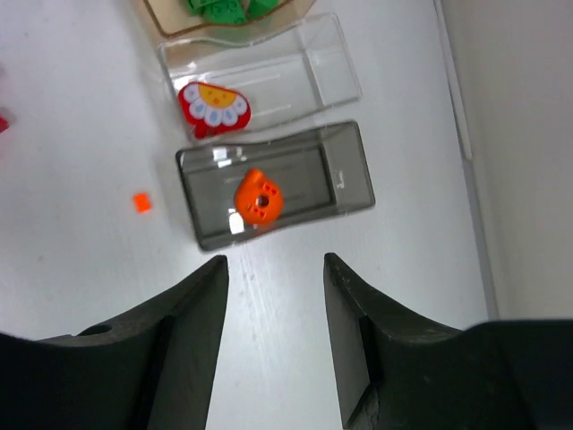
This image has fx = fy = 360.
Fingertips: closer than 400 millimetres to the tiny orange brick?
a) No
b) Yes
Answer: b
